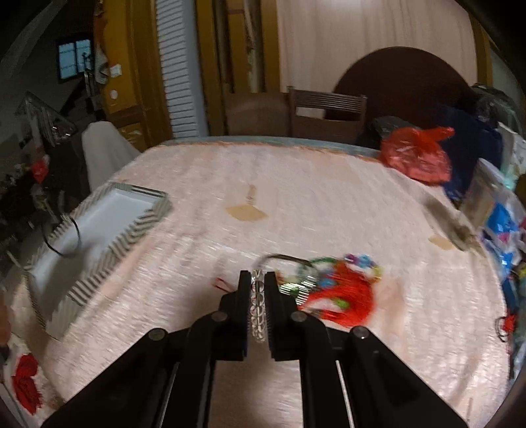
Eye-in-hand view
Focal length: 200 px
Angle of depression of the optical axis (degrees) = 40
